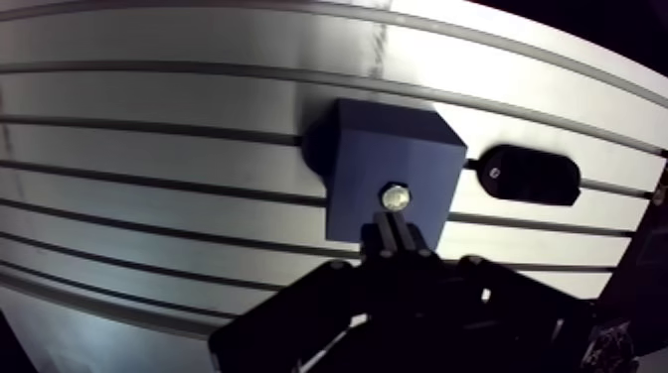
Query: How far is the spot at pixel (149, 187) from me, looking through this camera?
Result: In this image, the depth of the spot at pixel (149, 187) is roughly 0.305 metres.
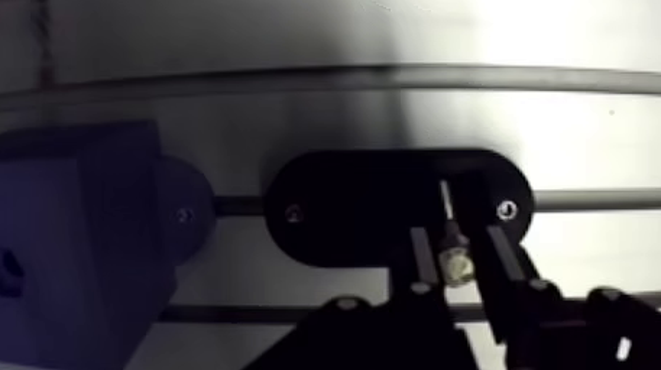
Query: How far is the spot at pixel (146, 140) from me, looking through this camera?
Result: In this image, the depth of the spot at pixel (146, 140) is roughly 0.204 metres.
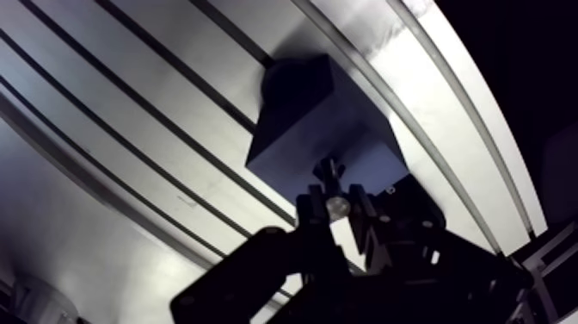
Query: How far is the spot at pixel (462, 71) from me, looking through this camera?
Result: In this image, the depth of the spot at pixel (462, 71) is roughly 0.222 metres.
